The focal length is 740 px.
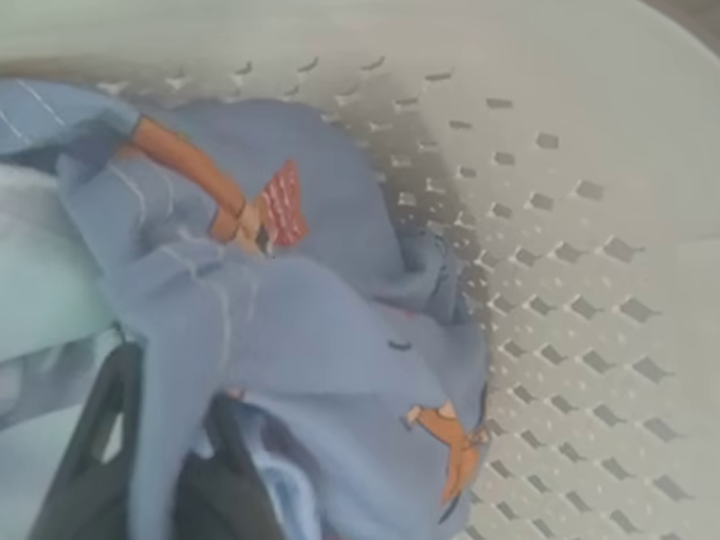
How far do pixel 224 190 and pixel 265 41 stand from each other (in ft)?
0.08

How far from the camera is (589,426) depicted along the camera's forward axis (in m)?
0.18

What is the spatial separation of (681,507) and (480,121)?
0.09 m

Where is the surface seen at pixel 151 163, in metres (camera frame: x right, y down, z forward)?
(-0.032, -0.017, 0.111)

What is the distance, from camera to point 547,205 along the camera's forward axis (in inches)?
6.38

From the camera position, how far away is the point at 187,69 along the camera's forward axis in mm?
120

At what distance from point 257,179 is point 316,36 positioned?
0.096 ft

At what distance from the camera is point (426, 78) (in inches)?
5.56

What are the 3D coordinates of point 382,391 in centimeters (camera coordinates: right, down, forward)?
(0.3, 2.2, 14.0)

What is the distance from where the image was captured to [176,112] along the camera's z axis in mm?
127

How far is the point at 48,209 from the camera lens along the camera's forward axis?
101mm

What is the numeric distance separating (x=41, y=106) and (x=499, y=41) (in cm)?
7.3

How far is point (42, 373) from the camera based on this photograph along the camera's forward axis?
0.10 m

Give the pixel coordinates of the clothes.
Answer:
[0, 292]

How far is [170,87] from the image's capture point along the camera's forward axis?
12.5 centimetres
